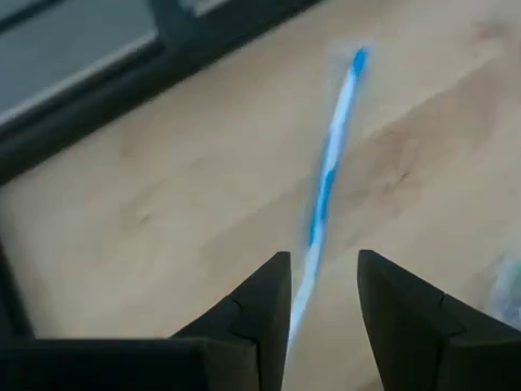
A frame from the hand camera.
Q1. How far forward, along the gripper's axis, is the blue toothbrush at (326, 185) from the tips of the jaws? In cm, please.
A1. 8.3 cm ahead.

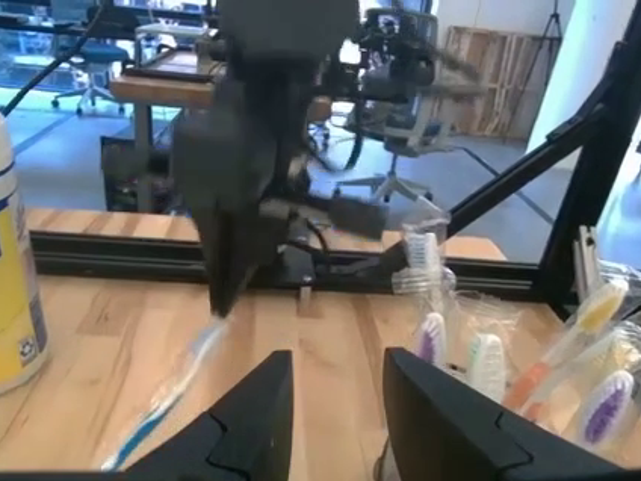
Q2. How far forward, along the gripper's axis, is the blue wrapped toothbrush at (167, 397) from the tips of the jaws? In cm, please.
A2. 25.8 cm ahead.

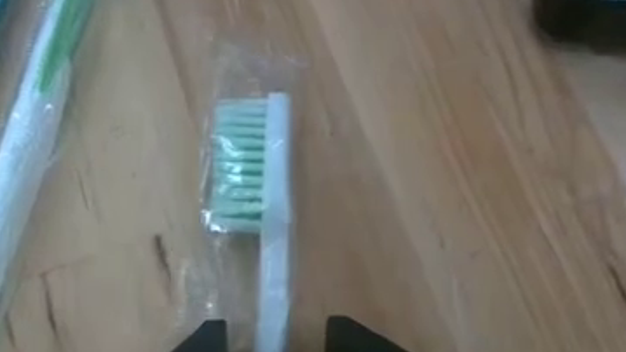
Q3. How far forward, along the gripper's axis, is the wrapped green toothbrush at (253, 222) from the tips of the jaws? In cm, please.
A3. 1.3 cm ahead.

